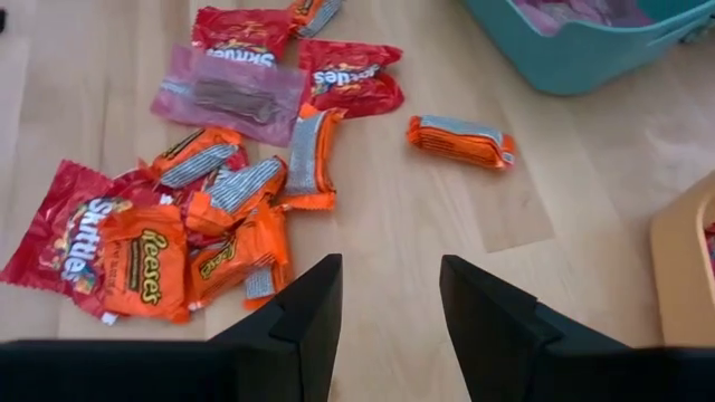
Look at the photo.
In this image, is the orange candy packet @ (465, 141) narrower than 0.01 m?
No

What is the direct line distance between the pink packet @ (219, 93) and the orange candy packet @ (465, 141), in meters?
0.187

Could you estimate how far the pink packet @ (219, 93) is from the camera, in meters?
0.275

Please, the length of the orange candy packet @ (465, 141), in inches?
3.0

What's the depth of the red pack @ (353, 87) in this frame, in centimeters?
26.8

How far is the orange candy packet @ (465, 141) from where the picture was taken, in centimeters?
24.1

